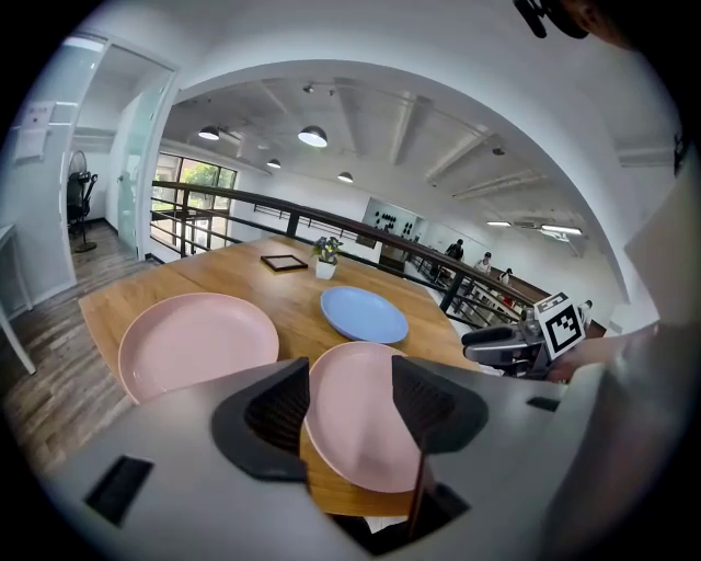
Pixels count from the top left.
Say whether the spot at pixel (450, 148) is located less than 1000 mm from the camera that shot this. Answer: No.
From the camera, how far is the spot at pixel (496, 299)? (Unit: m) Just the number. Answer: 1.893
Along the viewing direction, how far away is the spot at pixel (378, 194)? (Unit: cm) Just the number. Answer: 560.5
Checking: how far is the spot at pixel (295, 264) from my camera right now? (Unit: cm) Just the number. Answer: 62.6
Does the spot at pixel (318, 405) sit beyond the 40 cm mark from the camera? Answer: No.
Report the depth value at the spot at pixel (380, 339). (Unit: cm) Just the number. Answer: 37.3
